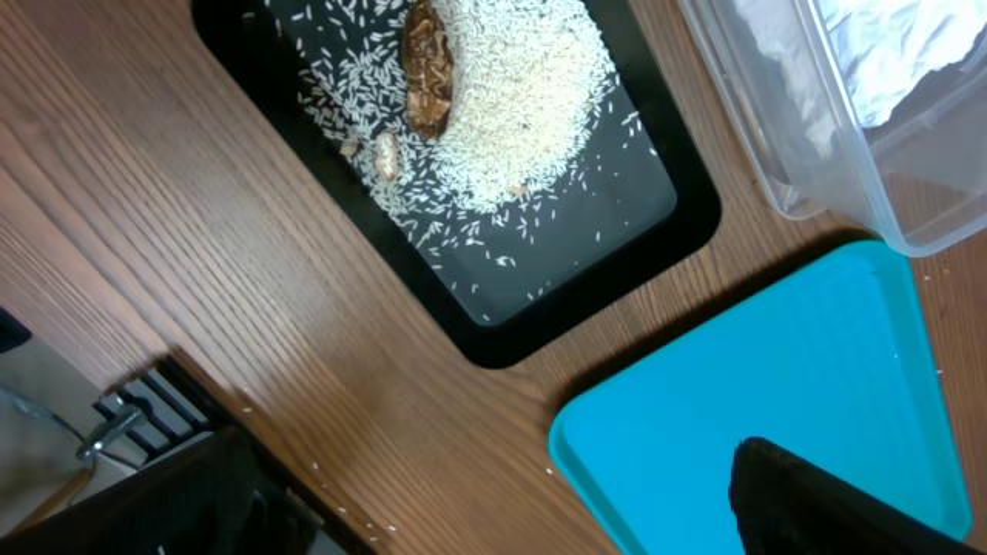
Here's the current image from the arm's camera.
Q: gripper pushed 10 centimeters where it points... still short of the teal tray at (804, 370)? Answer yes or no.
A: Yes
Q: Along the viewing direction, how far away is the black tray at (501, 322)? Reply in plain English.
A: I'd estimate 35.7 centimeters.
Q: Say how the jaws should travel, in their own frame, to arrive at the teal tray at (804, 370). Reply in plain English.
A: The TCP reaches the teal tray at (804, 370) after a tool-frame translation of 25.4 centimeters right, 17.6 centimeters down and 26.4 centimeters forward.
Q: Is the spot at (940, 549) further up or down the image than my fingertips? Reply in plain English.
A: In the image, the spot at (940, 549) appears further down.
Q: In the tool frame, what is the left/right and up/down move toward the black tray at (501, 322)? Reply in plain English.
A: The sideways and vertical offset from the gripper's axis to the black tray at (501, 322) is 0.5 centimeters right and 11.3 centimeters down.
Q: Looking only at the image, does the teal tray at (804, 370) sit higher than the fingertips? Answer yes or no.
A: Yes.
